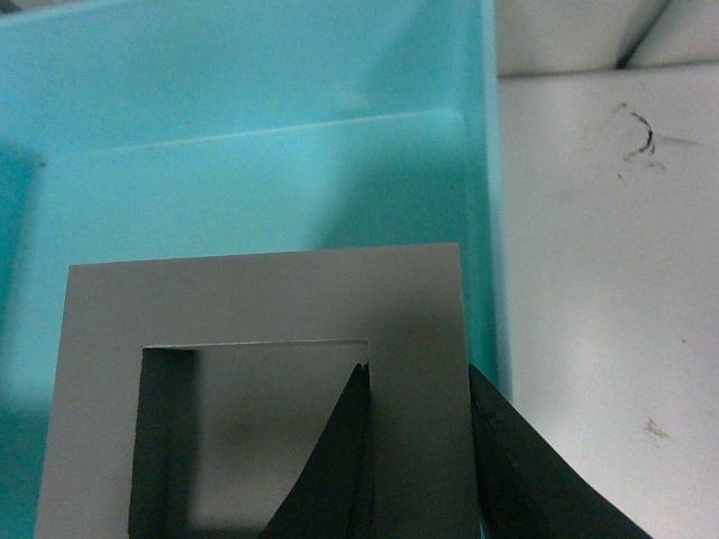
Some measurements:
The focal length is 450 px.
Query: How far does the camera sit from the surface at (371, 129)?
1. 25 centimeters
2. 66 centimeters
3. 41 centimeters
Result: 1
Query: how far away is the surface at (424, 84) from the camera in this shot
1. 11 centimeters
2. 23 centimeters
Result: 2
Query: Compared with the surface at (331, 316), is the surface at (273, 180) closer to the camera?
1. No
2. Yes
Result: 1
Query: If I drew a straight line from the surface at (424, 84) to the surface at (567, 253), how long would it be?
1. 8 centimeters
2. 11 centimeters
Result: 2
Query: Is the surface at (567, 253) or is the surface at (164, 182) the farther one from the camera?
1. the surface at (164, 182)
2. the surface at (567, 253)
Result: 1
